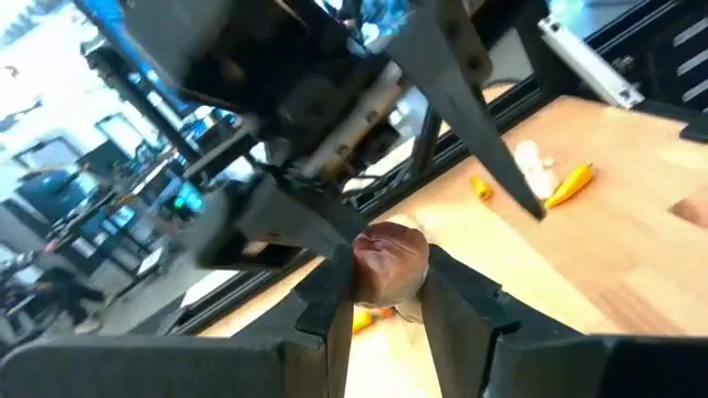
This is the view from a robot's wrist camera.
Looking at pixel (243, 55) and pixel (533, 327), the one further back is pixel (243, 55).
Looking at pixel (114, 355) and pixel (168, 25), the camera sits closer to pixel (114, 355).
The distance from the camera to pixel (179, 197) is 4.393 meters.
